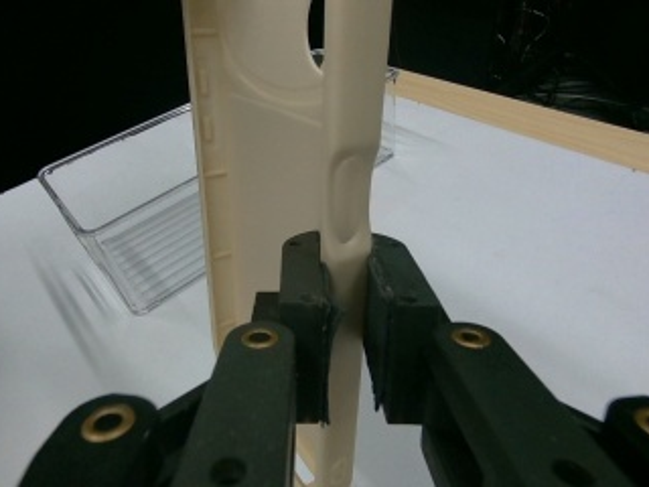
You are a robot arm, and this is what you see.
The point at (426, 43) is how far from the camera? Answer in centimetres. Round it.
157 cm
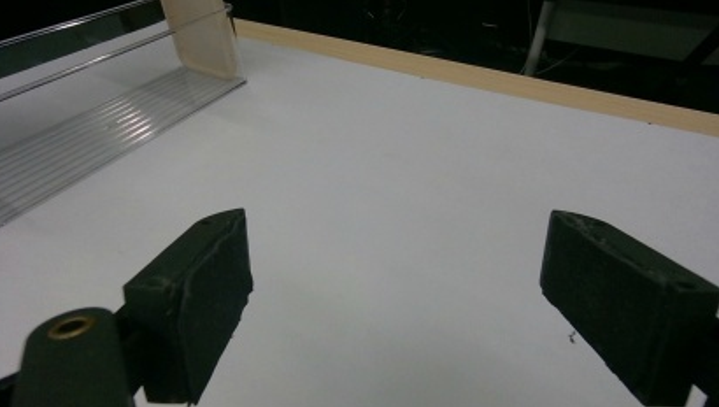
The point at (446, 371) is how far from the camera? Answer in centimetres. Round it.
17 cm
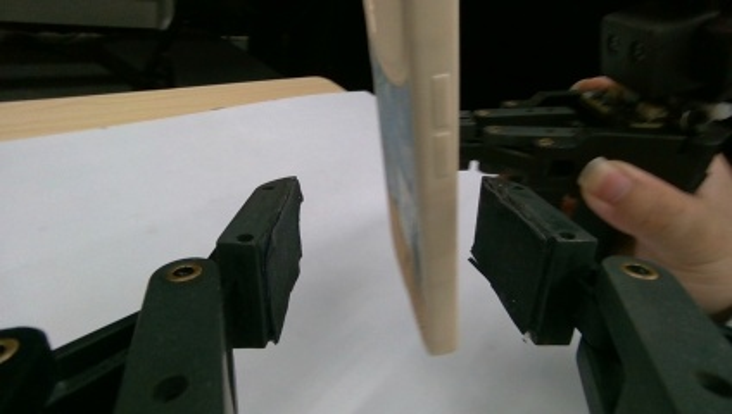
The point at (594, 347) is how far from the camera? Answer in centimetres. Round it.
7 cm
